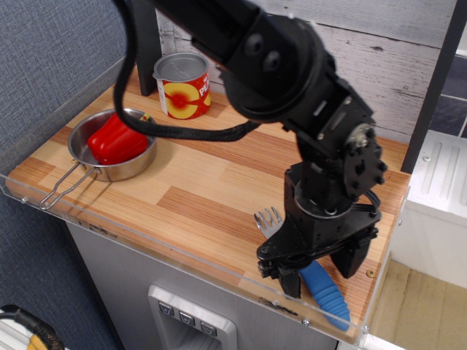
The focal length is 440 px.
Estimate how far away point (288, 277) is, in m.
0.336
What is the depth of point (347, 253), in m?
0.360
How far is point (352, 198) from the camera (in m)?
0.283
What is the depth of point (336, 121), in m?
0.224
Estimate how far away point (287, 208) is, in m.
0.348
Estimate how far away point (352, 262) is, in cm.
35.7
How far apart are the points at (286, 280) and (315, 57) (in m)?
0.202
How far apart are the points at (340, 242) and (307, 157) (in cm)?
10.2
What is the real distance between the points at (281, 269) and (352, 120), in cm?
14.4
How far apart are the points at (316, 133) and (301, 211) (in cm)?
10.6
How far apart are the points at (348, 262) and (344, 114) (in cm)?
17.7
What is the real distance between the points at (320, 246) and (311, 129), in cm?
13.0
